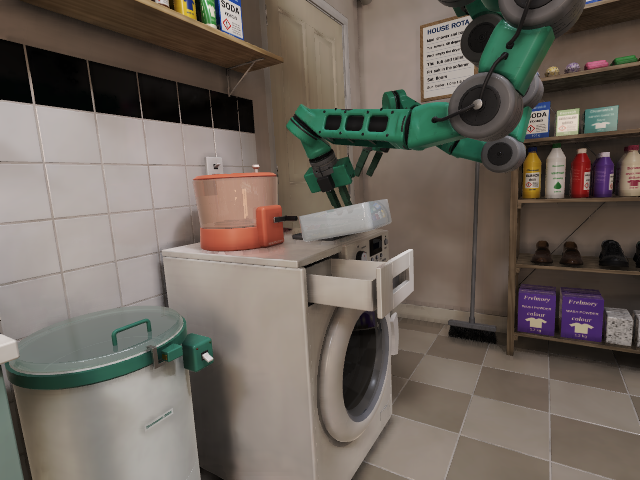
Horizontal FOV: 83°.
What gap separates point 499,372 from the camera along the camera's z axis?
184.7 cm

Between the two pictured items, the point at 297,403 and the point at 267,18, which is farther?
the point at 267,18

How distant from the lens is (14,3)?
2.946ft

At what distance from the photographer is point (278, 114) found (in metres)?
1.82

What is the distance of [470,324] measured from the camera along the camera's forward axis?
2.19m

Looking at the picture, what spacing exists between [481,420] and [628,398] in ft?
2.26

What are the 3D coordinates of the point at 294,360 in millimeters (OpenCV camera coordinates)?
(-69, 325, 981)

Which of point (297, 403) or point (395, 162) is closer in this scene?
point (297, 403)

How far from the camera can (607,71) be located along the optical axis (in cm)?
162.4

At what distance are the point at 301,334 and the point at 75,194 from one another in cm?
74.7

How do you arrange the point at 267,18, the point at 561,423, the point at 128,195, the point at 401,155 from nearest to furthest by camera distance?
the point at 128,195
the point at 561,423
the point at 267,18
the point at 401,155

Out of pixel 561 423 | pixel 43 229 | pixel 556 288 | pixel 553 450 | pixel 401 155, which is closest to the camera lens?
pixel 43 229

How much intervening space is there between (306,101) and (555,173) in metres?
1.34

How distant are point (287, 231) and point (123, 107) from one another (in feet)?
2.38

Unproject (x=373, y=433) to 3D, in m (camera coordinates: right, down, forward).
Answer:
(0.201, 0.726, 1.363)

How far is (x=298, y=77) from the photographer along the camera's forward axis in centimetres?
195.9

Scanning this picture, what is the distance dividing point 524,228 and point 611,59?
0.94 meters

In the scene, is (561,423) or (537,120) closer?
(561,423)

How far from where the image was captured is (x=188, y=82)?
1.34 meters

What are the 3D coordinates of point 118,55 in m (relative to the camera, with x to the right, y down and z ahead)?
(-0.621, -0.568, 1.119)

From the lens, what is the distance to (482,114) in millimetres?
566

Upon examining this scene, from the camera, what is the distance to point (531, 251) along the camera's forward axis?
7.084ft

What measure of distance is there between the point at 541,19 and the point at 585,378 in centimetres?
185.9
